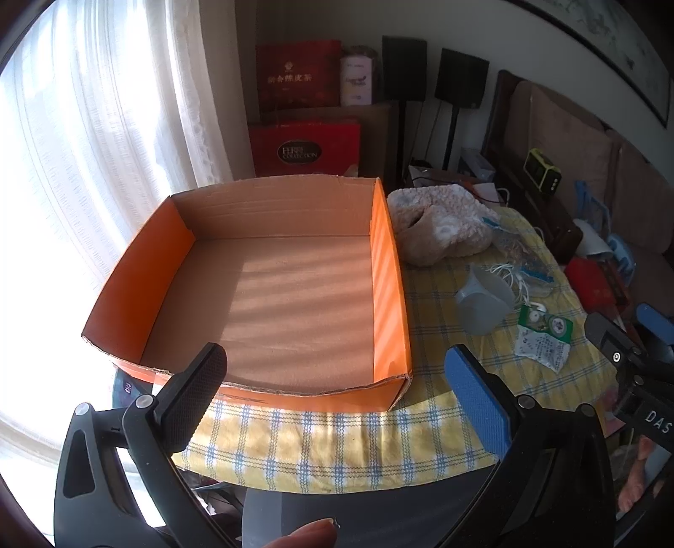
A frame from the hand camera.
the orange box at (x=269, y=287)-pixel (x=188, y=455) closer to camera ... Pixel (x=188, y=455).
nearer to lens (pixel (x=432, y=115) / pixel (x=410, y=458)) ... Pixel (x=410, y=458).
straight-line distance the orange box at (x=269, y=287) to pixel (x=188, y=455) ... 21.3 centimeters.
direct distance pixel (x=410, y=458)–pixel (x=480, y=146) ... 126.5 centimeters.
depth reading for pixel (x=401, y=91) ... 66.5 centimeters.
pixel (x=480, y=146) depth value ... 97.8 centimeters.
